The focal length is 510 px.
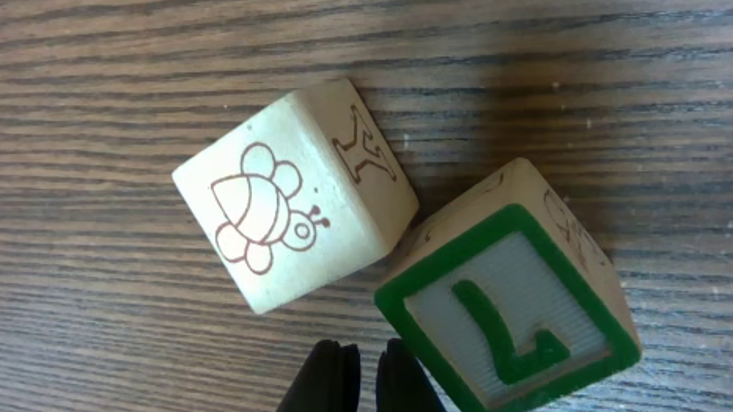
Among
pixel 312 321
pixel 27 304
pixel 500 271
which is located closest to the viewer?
pixel 500 271

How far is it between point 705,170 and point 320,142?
68mm

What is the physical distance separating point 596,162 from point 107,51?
0.371 feet

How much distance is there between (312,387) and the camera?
0.074m

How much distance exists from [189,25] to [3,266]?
10.4 cm

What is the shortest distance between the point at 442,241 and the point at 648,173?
0.044 m

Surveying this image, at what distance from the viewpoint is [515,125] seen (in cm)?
9.9

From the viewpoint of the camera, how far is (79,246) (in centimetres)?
14.3

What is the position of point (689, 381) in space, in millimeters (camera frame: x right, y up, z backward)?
(64, -35, -103)

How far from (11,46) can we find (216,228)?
0.299 ft

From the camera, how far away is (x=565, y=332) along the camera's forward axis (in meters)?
0.076

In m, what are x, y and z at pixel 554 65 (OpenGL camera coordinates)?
(0.034, 0.026, -0.094)

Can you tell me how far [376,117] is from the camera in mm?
106

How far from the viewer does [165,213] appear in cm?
13.0

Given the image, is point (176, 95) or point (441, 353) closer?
point (441, 353)

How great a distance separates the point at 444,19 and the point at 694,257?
6.4 centimetres

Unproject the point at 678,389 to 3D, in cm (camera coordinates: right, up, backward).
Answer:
(6.2, -3.7, -10.5)

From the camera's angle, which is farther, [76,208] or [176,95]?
[76,208]

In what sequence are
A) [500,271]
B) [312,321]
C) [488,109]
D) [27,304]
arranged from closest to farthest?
1. [500,271]
2. [488,109]
3. [312,321]
4. [27,304]

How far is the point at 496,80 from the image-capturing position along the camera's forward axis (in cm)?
9.7

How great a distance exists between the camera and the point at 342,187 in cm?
8.1

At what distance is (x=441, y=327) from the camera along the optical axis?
82 millimetres

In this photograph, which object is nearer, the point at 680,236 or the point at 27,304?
the point at 680,236
